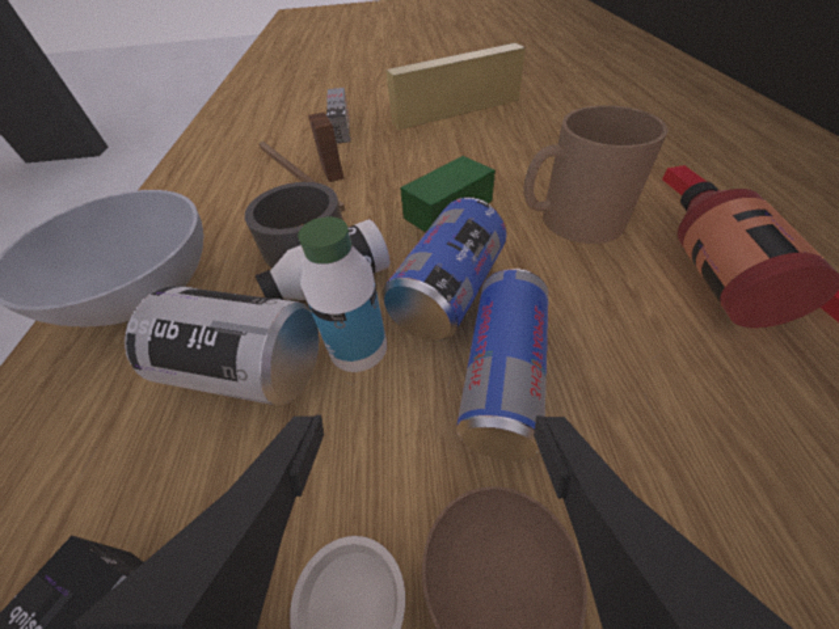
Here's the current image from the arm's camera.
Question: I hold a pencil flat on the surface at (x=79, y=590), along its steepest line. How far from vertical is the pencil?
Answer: 90 degrees

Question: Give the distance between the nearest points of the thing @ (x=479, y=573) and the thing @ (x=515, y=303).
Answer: 0.022 metres

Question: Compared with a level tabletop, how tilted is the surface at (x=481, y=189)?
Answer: 90 degrees

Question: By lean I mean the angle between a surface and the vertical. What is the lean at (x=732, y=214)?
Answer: 58 degrees

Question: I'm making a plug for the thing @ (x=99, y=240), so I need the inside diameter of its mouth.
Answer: 0.154 metres

